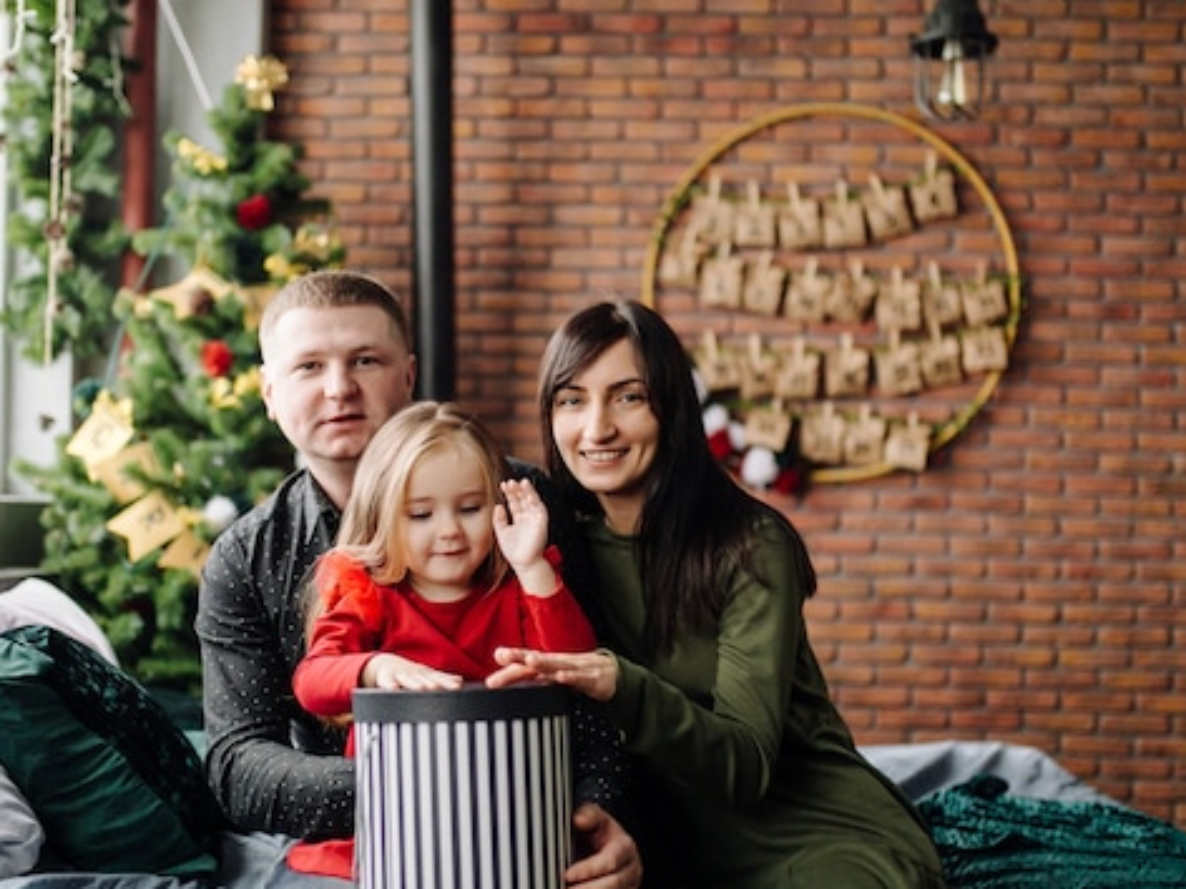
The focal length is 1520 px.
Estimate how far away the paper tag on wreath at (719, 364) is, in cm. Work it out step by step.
Edges: (712, 330), (712, 392)
Real size: about 20.7 cm
Size in pixels = 392 - 330 = 62 px
Depth = focal length * real size / size in pixels = 1520 * 20.7 / 62 = 507.5 cm
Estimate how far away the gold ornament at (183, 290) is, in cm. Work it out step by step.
Edges: (142, 299), (235, 287)
Real size: about 27.0 cm
Size in pixels = sqrt((235 - 142)^2 + (299 - 287)^2) = 94 px
Depth = focal length * real size / size in pixels = 1520 * 27.0 / 94 = 436.6 cm
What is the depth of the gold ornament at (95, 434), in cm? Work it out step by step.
Edges: (129, 399), (85, 470)
Real size: about 23.5 cm
Size in pixels = sqrt((129 - 85)^2 + (470 - 399)^2) = 84 px
Depth = focal length * real size / size in pixels = 1520 * 23.5 / 84 = 425.2 cm
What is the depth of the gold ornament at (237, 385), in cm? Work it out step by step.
Edges: (208, 398), (260, 384)
Real size: about 15.3 cm
Size in pixels = sqrt((260 - 208)^2 + (398 - 384)^2) = 54 px
Depth = focal length * real size / size in pixels = 1520 * 15.3 / 54 = 430.7 cm
